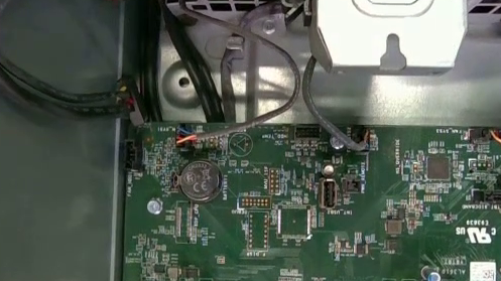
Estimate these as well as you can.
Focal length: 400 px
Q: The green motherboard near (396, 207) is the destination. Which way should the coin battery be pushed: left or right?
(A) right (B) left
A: A
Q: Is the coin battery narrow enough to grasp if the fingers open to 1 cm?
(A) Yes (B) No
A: B
